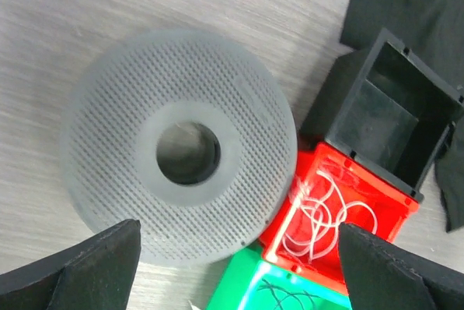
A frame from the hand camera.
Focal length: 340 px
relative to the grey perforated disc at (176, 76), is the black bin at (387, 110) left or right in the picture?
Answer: right
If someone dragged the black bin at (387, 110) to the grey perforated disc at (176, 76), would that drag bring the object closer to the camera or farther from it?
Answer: closer
